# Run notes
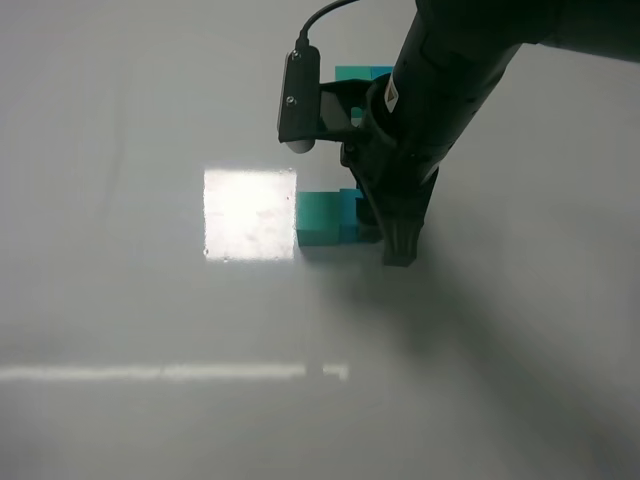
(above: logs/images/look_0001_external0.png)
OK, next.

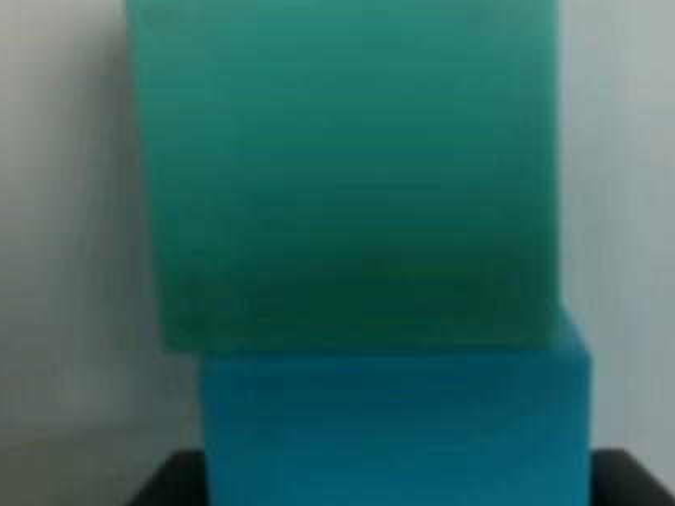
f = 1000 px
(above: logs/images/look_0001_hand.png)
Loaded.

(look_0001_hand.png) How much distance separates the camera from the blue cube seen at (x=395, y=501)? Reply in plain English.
The depth of the blue cube seen at (x=395, y=501) is 104 mm.
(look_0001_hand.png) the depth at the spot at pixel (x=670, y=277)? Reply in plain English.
The distance between the lens and the spot at pixel (x=670, y=277) is 136 mm.
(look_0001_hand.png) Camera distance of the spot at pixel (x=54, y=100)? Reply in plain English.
From where the picture was taken, the spot at pixel (x=54, y=100) is about 131 mm away.
